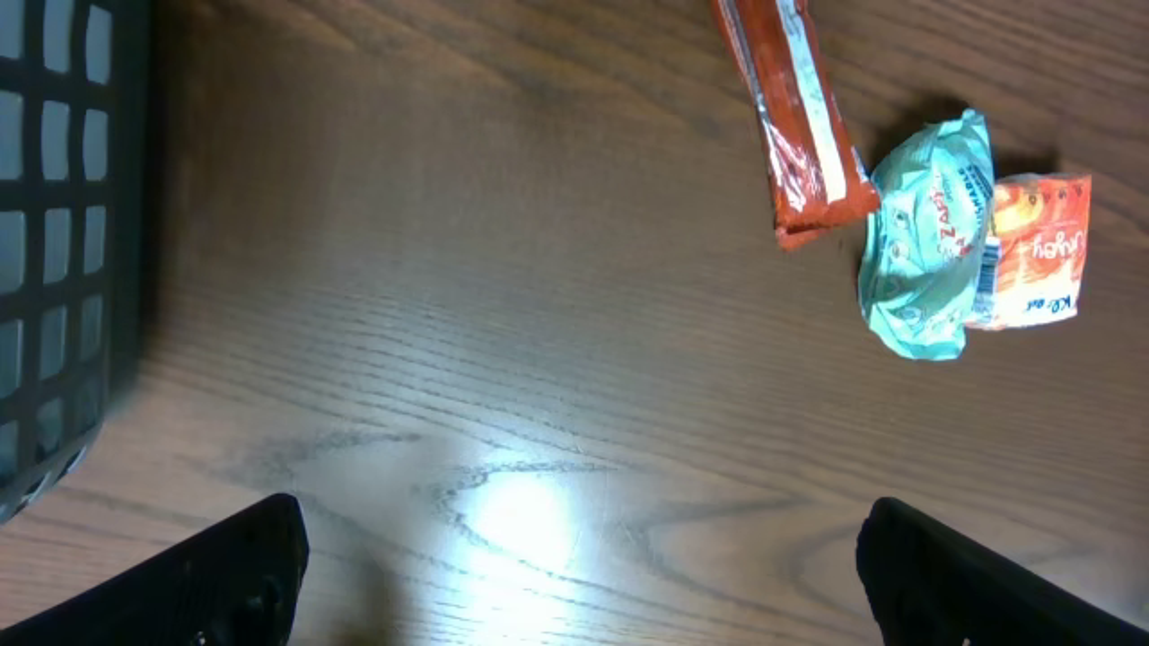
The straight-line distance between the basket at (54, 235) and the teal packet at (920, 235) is 0.352 meters.
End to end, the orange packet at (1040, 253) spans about 0.075 meters.
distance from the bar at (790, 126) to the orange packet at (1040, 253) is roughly 0.137 meters
